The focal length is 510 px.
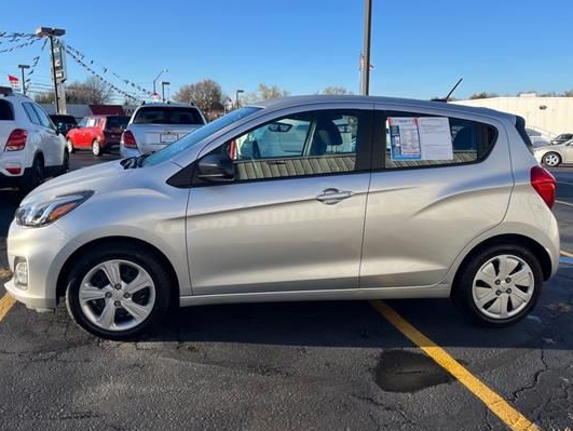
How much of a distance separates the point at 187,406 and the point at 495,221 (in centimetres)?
246

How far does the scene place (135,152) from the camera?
30.7 feet

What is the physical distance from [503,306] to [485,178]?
38.2 inches

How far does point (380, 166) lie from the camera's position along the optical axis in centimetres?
363

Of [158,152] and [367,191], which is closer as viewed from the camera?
[367,191]

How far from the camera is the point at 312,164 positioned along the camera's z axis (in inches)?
141

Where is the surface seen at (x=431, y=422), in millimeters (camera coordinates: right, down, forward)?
(769, 1104, 2775)

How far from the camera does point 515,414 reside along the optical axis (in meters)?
2.88

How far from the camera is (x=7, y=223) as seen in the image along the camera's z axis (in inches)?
280

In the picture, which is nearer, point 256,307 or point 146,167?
point 146,167

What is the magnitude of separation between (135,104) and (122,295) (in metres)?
71.4

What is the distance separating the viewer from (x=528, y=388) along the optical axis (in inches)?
124

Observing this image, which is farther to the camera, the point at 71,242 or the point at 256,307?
the point at 256,307

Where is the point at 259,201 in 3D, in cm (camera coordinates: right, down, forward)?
(-18, -9, 341)

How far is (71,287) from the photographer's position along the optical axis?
133 inches

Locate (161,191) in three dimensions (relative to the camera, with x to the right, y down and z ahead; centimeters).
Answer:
(-84, -16, 338)

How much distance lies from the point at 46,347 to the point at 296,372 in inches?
67.4

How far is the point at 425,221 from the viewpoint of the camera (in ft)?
11.9

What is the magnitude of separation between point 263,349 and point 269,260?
614 mm

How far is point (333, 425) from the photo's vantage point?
2.72 meters

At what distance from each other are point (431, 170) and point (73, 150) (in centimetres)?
2255
